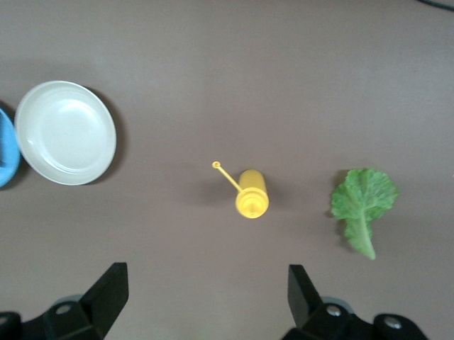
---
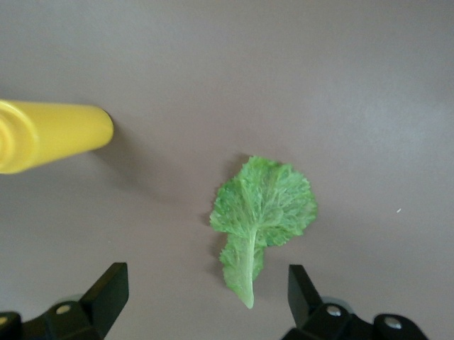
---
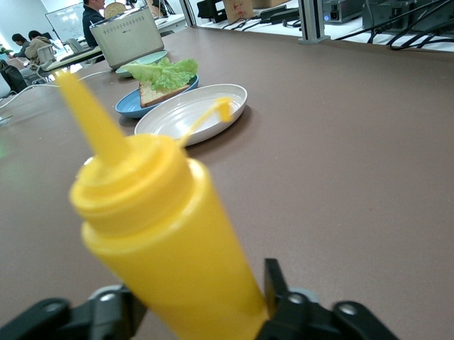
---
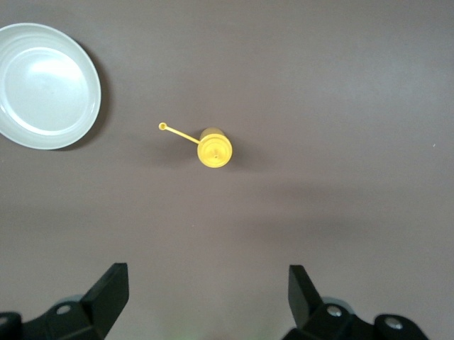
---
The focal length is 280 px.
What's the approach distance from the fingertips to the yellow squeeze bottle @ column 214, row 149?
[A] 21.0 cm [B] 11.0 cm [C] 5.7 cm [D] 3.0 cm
[A]
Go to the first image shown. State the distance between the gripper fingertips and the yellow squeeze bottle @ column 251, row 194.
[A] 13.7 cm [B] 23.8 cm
[B]
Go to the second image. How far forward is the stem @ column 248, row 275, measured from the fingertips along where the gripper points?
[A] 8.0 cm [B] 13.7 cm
[B]
